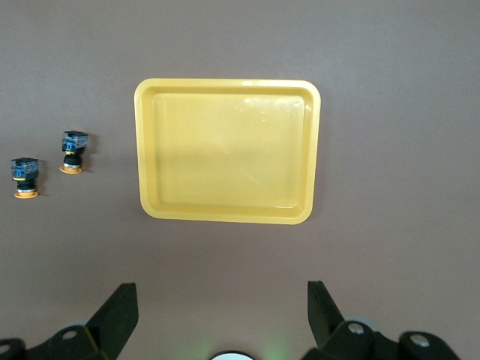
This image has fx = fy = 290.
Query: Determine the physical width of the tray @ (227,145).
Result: 33.0 cm
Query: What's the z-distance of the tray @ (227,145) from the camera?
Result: 55.6 cm
